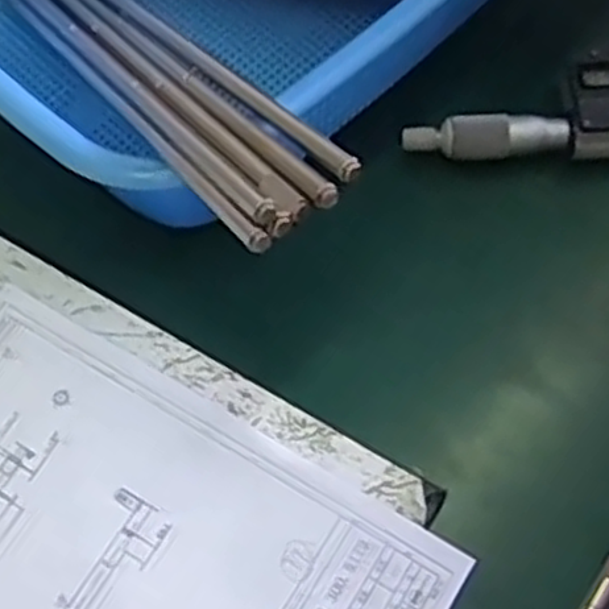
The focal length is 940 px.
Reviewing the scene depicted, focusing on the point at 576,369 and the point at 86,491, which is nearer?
the point at 86,491

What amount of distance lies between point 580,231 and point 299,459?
0.177m

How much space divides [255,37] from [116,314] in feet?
0.480

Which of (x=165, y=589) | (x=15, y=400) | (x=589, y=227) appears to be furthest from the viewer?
(x=589, y=227)

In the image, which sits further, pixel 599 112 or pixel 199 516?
pixel 599 112

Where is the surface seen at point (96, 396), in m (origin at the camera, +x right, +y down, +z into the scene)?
(-0.079, 0.035, 0.358)

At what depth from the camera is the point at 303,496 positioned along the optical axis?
335mm

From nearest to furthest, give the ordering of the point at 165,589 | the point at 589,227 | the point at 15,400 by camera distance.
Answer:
the point at 165,589 < the point at 15,400 < the point at 589,227

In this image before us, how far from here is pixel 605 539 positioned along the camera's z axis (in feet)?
1.453

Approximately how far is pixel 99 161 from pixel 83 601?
15.3 centimetres

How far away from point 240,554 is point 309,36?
23.3cm

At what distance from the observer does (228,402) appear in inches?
14.21

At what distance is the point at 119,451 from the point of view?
1.145 ft

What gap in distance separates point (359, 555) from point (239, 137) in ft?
0.491

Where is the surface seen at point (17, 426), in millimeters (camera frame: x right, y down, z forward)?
(-108, 46, 356)

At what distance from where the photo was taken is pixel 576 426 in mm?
448

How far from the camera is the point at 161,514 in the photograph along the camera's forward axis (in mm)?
337

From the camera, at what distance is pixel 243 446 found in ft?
1.132

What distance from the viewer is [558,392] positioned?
449 millimetres

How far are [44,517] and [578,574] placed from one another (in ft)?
0.845

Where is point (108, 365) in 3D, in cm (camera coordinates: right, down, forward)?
(-7.5, 2.4, 36.3)

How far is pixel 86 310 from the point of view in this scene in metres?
0.383
